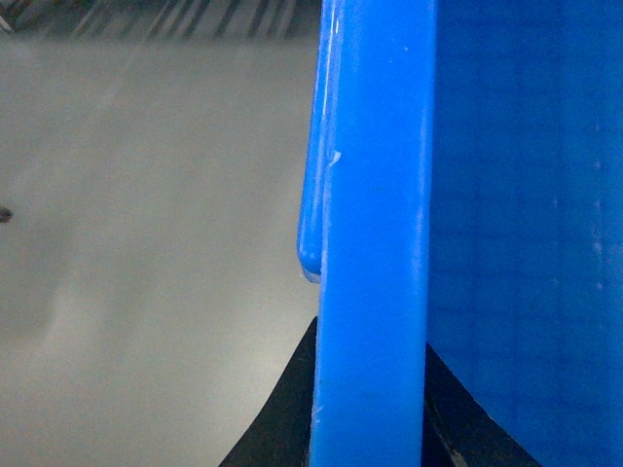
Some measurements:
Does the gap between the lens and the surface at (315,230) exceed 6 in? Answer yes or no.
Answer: No
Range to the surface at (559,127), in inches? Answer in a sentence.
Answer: The distance between the lens and the surface at (559,127) is 8.2 in.
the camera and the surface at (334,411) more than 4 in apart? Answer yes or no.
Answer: No
